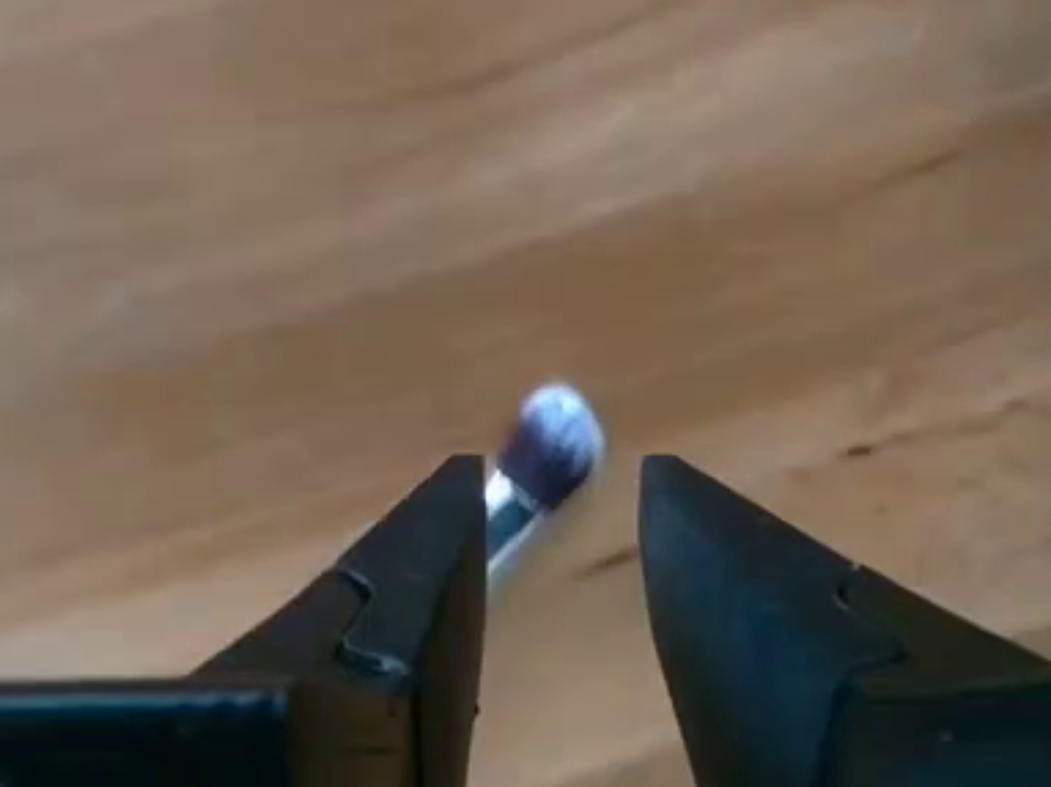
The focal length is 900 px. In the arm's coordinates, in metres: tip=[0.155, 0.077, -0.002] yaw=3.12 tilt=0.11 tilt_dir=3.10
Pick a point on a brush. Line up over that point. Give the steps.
Brush: pixel (539, 451)
Spot straight below the gripper: (552, 421)
Error right in the image ≈ -0.002 m
Error up in the image ≈ -0.004 m
Image right, in the arm's axes = (cos(yaw), sin(yaw)) = (cos(3.12), sin(3.12)) = (-1.000, 0.022)
Image up, in the arm's axes = (-sin(yaw), cos(yaw)) = (-0.022, -1.000)
Move = error right · image right + error up · image up = -0.002 · (-1.000, 0.022) + (-0.004) · (-0.022, -1.000) = (0.002, 0.004) m
Goal = tip + move = (0.155, 0.077) + (0.002, 0.004) = (0.157, 0.081) m
Length of the move = √(0.002² + 0.004²) = 0.004 m
Lined up to begin with (within 0.02 m)? 0.004 < 0.02, so yes
